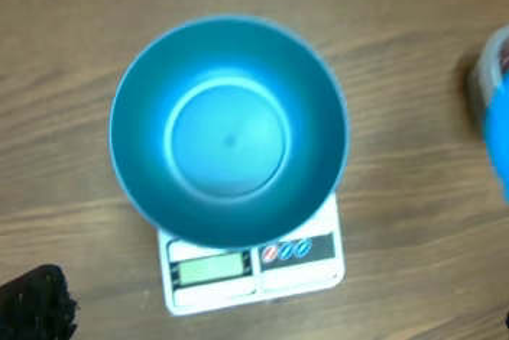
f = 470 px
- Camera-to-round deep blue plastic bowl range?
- approximately 397 mm
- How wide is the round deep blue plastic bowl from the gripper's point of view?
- approximately 168 mm
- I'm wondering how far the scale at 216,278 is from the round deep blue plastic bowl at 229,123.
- approximately 130 mm
